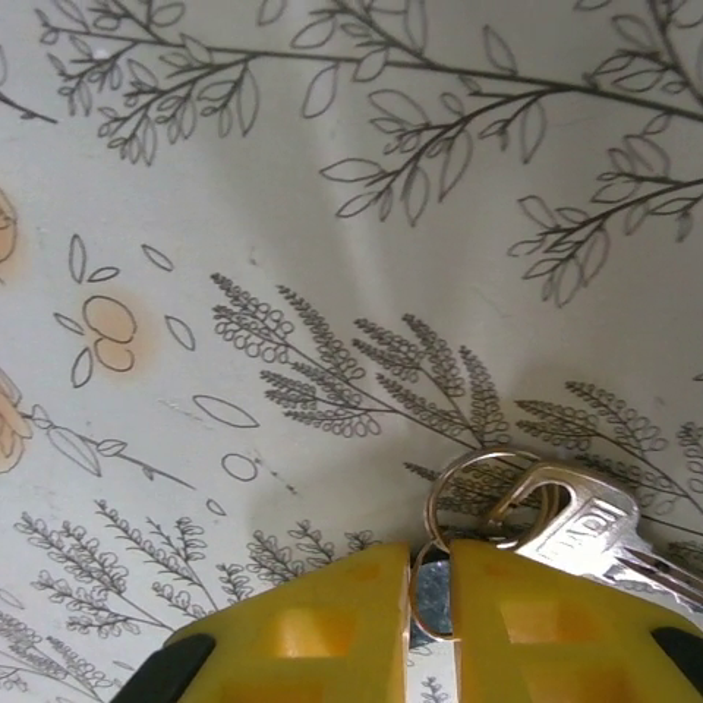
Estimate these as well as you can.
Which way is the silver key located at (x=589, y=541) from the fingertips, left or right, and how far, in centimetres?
right: 2.6 centimetres
